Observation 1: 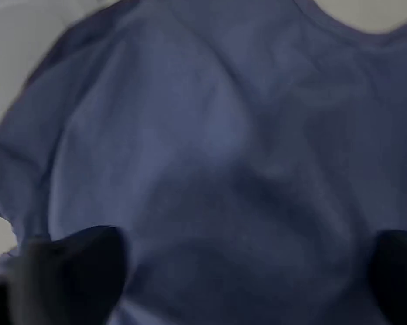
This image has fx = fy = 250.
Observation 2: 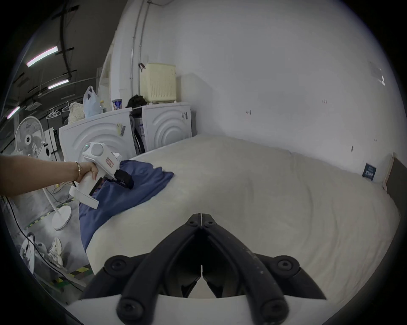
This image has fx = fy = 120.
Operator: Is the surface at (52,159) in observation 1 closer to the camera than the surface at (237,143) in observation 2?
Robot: Yes
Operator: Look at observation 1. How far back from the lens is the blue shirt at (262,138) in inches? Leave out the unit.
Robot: 5.1
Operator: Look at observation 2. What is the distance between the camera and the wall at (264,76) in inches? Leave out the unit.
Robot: 29.0
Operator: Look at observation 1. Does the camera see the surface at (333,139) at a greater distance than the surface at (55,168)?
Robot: No
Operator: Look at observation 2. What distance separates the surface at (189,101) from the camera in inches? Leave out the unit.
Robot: 53.6
